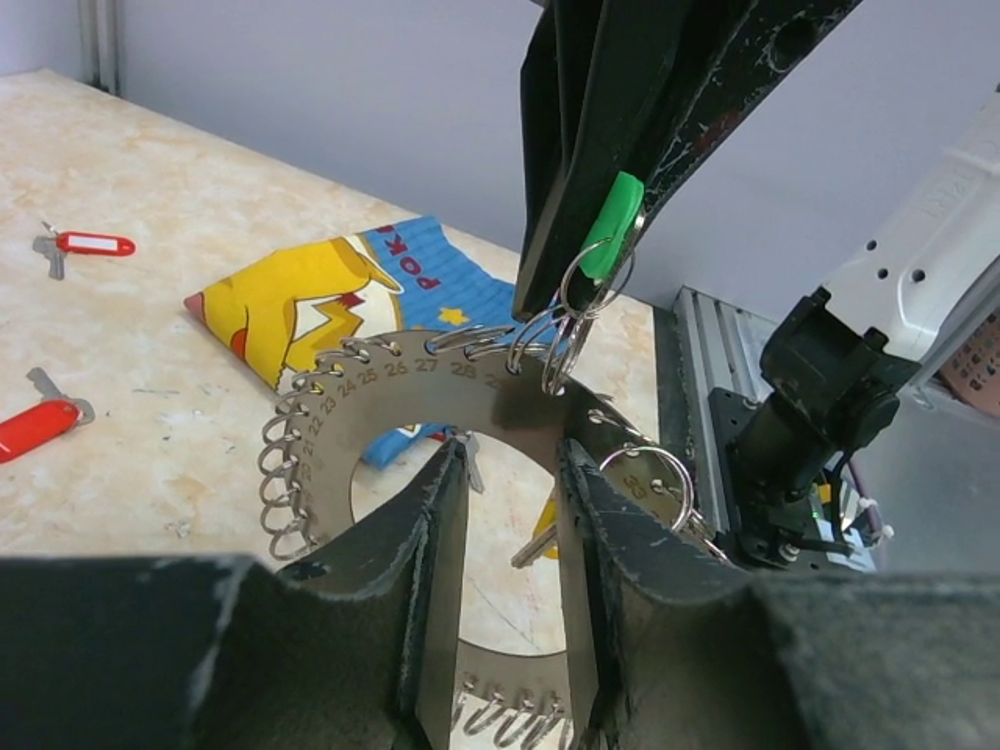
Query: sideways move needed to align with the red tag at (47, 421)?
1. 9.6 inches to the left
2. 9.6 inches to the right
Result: 1
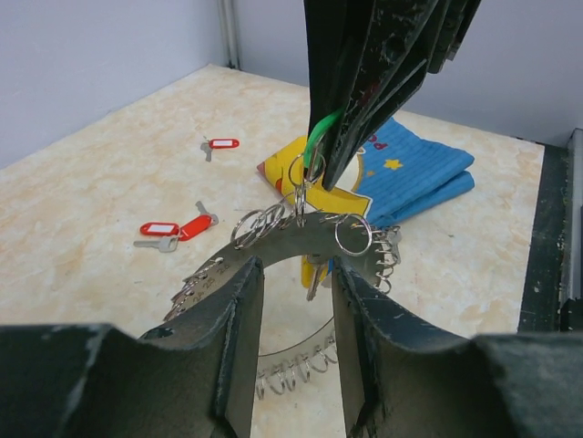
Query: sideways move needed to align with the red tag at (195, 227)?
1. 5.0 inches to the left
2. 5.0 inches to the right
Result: 1
